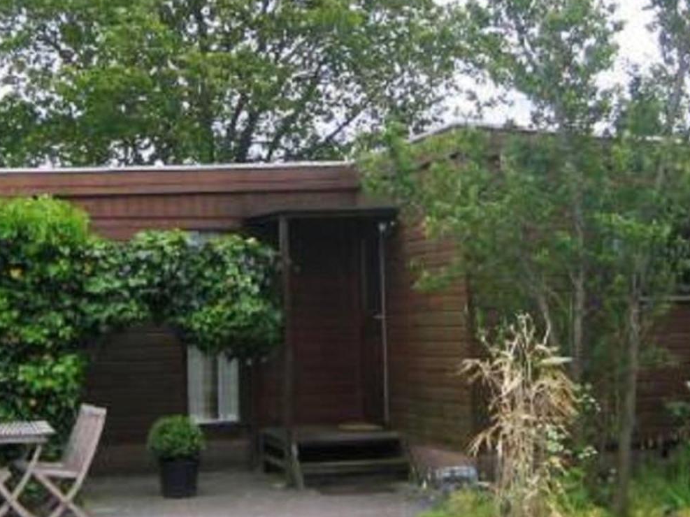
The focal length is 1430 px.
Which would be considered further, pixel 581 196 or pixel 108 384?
pixel 108 384

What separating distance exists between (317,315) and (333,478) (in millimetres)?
2133

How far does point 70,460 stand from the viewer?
10.8 metres

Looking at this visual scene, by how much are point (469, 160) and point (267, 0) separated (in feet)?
53.2

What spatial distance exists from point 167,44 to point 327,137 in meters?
4.21

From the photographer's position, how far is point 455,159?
38.4 ft

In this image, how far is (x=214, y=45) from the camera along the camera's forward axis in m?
25.9

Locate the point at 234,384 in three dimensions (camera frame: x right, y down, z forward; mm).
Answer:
(-1124, 1279, 14605)

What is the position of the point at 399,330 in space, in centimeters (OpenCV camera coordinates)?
(51, 68, 1360)

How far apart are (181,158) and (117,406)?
40.8 ft

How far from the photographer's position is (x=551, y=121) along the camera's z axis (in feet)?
33.2

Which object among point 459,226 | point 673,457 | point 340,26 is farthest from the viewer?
point 340,26

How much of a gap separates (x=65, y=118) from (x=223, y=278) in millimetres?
15028

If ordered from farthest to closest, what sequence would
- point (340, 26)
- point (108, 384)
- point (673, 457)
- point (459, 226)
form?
1. point (340, 26)
2. point (108, 384)
3. point (673, 457)
4. point (459, 226)

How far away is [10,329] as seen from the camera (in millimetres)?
11414

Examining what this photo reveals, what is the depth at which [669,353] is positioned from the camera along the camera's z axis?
11745 millimetres

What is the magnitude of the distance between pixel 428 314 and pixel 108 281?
2849mm

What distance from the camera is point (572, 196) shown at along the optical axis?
32.6 ft

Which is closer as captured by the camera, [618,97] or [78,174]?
[618,97]

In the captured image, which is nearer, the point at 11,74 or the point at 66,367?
the point at 66,367

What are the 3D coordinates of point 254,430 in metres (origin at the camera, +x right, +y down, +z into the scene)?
(-0.91, 1.73, 14.48)

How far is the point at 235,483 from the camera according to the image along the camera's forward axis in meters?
13.2

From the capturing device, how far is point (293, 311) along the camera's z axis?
47.8ft
